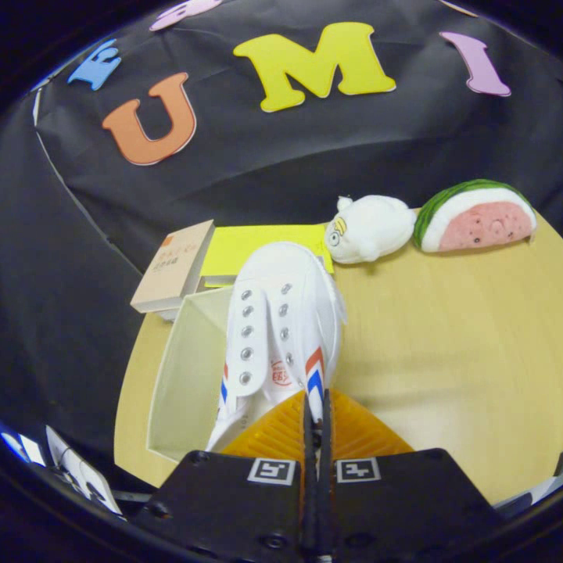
Query: Tell me which of the pale wooden table at <484, 345> and the white plush toy at <368, 229> is more distant from the lens.
A. the white plush toy
B. the pale wooden table
Result: A
Query: Tell me the distance between the camera and the tan book at <172, 268>.
A. 27.3 inches
B. 54.7 inches
C. 19.3 inches
D. 38.7 inches
Result: C
Query: The open translucent storage box at <178, 383> and the yellow sheet at <249, 244>: which is further from the camera?
A. the yellow sheet
B. the open translucent storage box
Result: A
